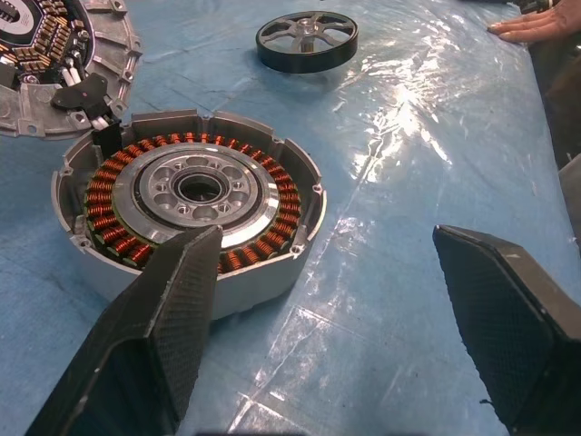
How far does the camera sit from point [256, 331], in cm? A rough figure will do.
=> In this image, the depth of point [256, 331] is roughly 13 cm.
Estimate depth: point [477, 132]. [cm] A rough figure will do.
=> Point [477, 132] is at a depth of 28 cm.
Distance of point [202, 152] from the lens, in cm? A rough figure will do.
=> The range from the camera to point [202, 152] is 15 cm.
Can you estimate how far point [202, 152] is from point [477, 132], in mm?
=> The 3D distance between point [477, 132] and point [202, 152] comes to 233 mm.
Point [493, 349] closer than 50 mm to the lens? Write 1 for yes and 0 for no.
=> 0
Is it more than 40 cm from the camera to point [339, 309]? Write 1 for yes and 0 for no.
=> 0
